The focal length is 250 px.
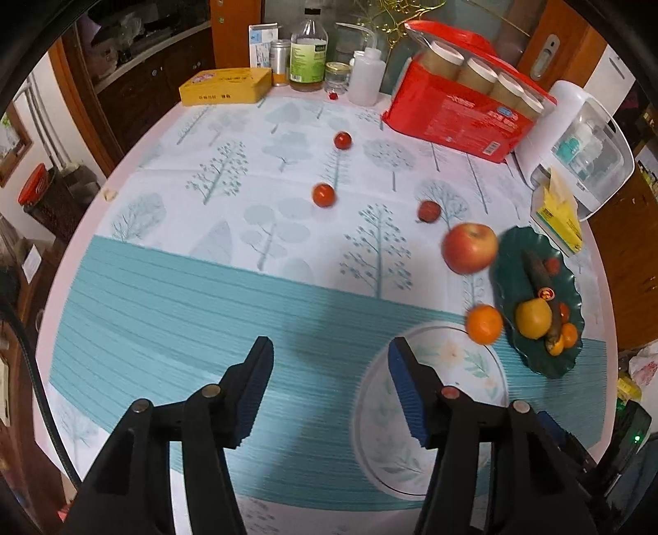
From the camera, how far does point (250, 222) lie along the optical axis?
28.3 cm

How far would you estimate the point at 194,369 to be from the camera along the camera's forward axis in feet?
0.696

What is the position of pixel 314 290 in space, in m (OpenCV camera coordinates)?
(-0.013, 0.012, 0.260)

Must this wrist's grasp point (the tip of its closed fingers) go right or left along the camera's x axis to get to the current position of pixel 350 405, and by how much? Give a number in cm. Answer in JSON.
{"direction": "right", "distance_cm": 2.1}

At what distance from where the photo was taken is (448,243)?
27.5 cm

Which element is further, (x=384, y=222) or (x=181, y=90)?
(x=181, y=90)

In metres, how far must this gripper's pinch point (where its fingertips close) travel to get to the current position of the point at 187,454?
0.092

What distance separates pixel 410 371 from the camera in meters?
0.090

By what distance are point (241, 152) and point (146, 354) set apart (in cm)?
30.2

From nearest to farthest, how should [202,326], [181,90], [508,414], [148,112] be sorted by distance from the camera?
[508,414], [202,326], [181,90], [148,112]

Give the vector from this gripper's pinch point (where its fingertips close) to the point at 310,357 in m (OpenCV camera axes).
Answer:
(-0.017, 0.039, 0.103)

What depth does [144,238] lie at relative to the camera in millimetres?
258

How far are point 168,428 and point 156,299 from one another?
220 millimetres

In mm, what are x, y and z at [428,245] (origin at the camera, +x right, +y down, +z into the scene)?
(127, -42, 301)

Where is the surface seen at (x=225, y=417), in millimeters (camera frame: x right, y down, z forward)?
(-33, 44, 68)

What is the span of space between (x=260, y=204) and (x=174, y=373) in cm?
21.7

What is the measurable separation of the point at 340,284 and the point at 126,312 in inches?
9.79

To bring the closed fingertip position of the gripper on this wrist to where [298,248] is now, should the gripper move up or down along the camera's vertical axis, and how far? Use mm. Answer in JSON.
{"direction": "up", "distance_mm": 68}

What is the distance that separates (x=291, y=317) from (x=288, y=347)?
30 mm

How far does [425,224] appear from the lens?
314 mm

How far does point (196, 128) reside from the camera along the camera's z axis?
0.351 metres

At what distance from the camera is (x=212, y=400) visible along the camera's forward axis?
7.0 centimetres

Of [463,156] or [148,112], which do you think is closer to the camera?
[463,156]

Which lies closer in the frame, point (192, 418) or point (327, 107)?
point (192, 418)

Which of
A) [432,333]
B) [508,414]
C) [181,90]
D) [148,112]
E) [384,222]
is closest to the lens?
[508,414]

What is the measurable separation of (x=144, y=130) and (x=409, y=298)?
60.34 inches

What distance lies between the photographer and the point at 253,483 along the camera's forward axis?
0.575 ft
